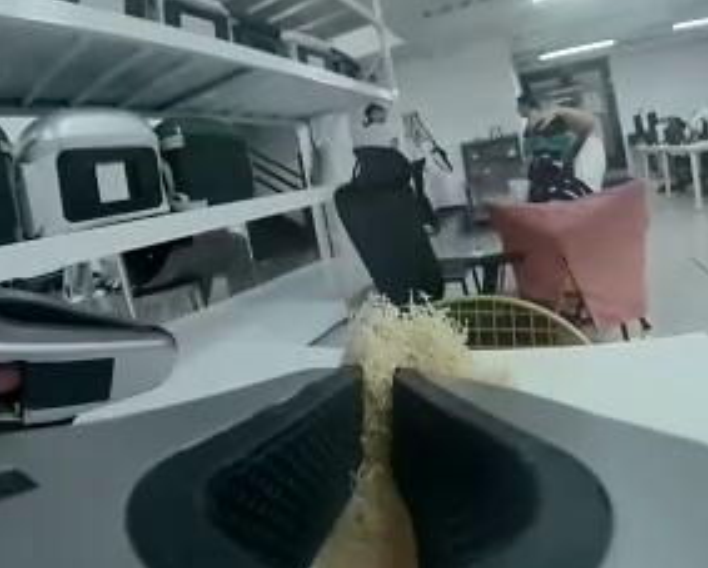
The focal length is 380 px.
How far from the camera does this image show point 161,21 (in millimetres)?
764

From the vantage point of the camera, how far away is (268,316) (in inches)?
53.03

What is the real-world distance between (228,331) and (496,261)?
1.011 meters

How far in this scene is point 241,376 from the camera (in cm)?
62.4

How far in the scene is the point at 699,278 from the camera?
1.923 metres

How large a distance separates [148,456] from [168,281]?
1857 millimetres

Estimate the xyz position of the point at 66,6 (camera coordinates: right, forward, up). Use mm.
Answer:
(-540, 475, 460)

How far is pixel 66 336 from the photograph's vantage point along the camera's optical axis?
14.1 cm

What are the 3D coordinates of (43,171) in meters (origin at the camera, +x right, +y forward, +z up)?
(-0.592, 0.591, 0.178)

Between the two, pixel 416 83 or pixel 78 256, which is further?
pixel 416 83

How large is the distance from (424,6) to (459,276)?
3.171 metres

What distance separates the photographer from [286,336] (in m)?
1.149

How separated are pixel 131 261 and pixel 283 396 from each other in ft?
6.006

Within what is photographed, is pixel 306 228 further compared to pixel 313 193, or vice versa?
pixel 306 228

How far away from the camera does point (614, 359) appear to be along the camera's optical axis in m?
0.411

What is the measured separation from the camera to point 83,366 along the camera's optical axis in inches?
5.66

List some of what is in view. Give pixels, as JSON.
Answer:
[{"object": "sponge", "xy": [371, 501]}]

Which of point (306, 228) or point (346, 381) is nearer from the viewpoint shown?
point (346, 381)
